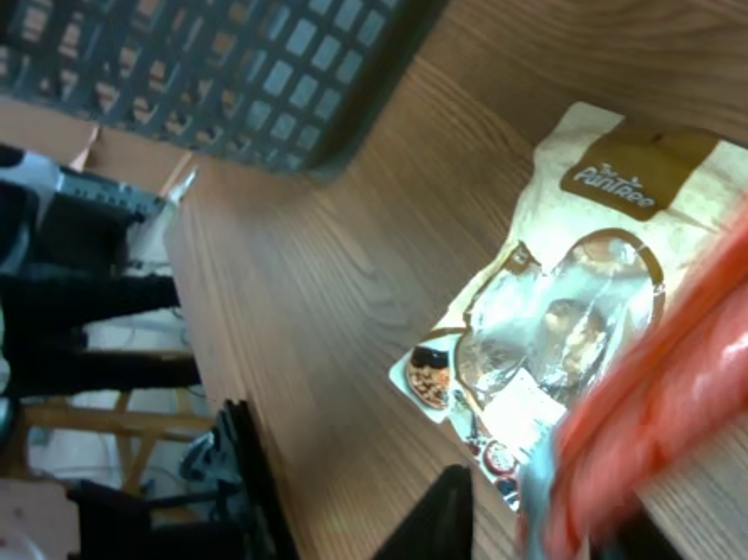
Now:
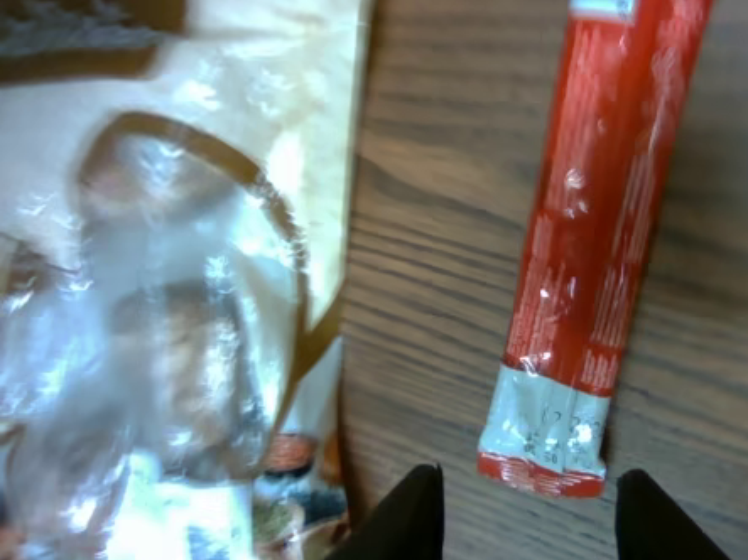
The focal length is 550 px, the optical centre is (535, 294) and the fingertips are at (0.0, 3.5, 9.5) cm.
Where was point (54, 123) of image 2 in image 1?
[588, 217]
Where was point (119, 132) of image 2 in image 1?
[615, 234]
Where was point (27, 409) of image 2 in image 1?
[479, 322]
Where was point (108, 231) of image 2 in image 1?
[576, 268]
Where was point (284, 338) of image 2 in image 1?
[622, 356]
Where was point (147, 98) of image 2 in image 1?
[635, 228]
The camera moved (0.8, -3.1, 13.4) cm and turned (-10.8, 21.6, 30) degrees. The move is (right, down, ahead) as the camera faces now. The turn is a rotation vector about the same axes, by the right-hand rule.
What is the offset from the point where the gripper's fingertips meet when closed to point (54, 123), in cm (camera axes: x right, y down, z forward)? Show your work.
In image 1: (588, 217)
Lens distortion: small
Corrected for the turn = (588, 217) rotated by (10.8, -21.6, -30) degrees = (303, 143)
Disparity in x = 303 - 54 = 249 px
Pixels from centre = 303 - 535 = -232 px
Depth = (focal length * move right - pixels from centre * move ahead) / disparity = (550 * 0.8 - (-232) * 13.4) / 249 = (440 - (-3108.8)) / 249 = 3548.8 / 249 = 14.3 cm
Right of the camera ~ -12.7 cm
Down from the camera ~ -4.5 cm
From the fingertips = (right, down, depth) - fingertips = (-12.7, -4.5, 14.3) - (0.0, 3.5, 9.5) = (-12.7, -8.0, 4.8) cm
Is that point where the fingertips would close? no
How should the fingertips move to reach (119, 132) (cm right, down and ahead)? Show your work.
In image 1: (615, 234)
Lens distortion: small
Corrected for the turn = (615, 234) rotated by (10.8, -21.6, -30) degrees = (340, 147)
Disparity in x = 340 - 119 = 221 px
Pixels from centre = 340 - 535 = -195 px
Depth = (focal length * move right - pixels from centre * move ahead) / disparity = (550 * 0.8 - (-195) * 13.4) / 221 = (440 - (-2613)) / 221 = 3053 / 221 = 13.8 cm
Right of the camera ~ -10.6 cm
Down from the camera ~ -4.1 cm
From the fingertips = (right, down, depth) - fingertips = (-10.6, -4.1, 13.8) - (0.0, 3.5, 9.5) = (-10.6, -7.6, 4.3) cm
Is that point where the fingertips would close? no
